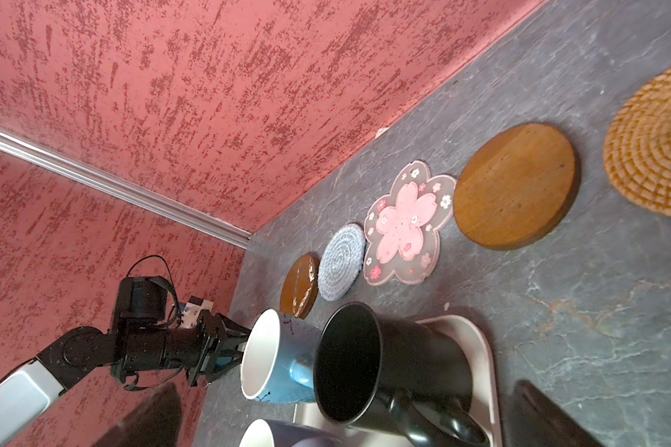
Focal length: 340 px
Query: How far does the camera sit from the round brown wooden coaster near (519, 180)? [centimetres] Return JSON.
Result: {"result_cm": 28.4}
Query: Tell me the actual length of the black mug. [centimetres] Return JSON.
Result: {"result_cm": 12.2}
